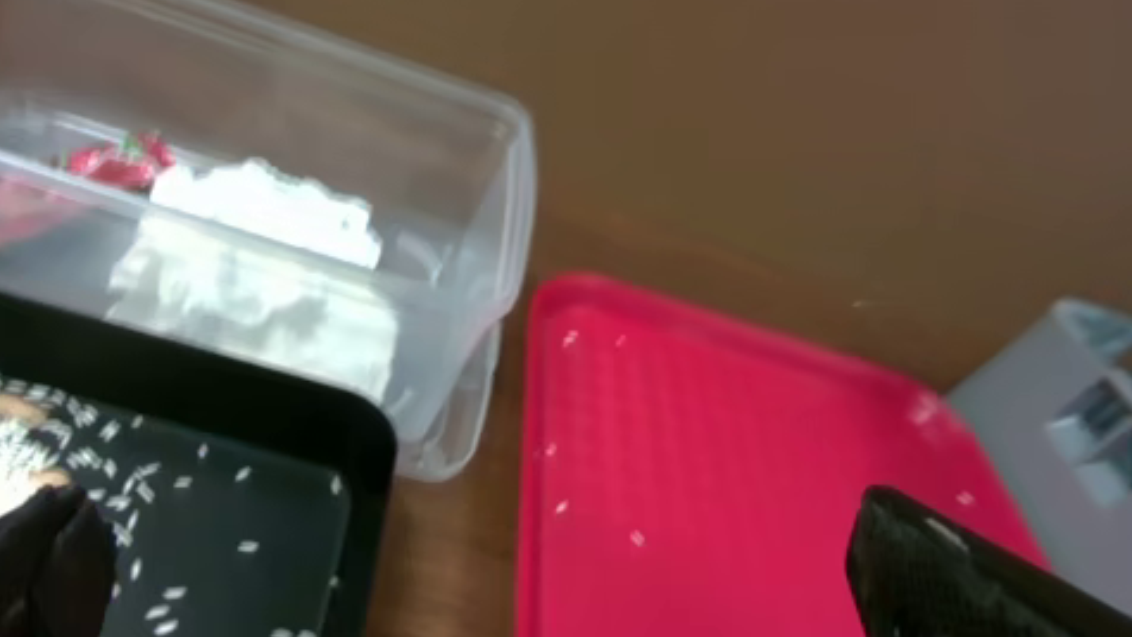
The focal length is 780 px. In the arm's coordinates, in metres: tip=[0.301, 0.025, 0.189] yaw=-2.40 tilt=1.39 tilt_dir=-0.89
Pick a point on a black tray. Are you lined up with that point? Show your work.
Black tray: at (293, 429)
Going straight down, the gripper lands: below the image
Offset right in the image ~ -0.022 m
Offset up in the image ~ 0.158 m
Image right, in the arm's axes = (cos(yaw), sin(yaw)) = (cos(-2.40), sin(-2.40)) = (-0.737, -0.675)
Image up, in the arm's axes = (-sin(yaw), cos(yaw)) = (0.675, -0.737)
Move = offset right * image right + offset up * image up = -0.022 * (-0.737, -0.675) + 0.158 * (0.675, -0.737) = (0.123, -0.102) m
Target = tip + move = (0.301, 0.025) + (0.123, -0.102) = (0.424, -0.077) m
Length of the move = sqrt(0.123**2 + (-0.102)**2) = 0.160 m
Lined up (within 0.02 m)? 0.160 >= 0.02, so no
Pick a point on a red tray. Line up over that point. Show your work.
Red tray: at (714, 433)
Going straight down, the gripper lands: below the image
Offset right in the image ~ 0.200 m
Offset up in the image ~ 0.226 m
Image right, in the arm's axes = (cos(yaw), sin(yaw)) = (cos(-2.40), sin(-2.40)) = (-0.737, -0.675)
Image up, in the arm's axes = (-sin(yaw), cos(yaw)) = (0.675, -0.737)
Move = offset right * image right + offset up * image up = 0.200 * (-0.737, -0.675) + 0.226 * (0.675, -0.737) = (0.005, -0.302) m
Target = tip + move = (0.301, 0.025) + (0.005, -0.302) = (0.306, -0.277) m
Length of the move = sqrt(0.005**2 + (-0.302)**2) = 0.302 m
Lined up before moving (within 0.02 m)? 0.302 >= 0.02, so no
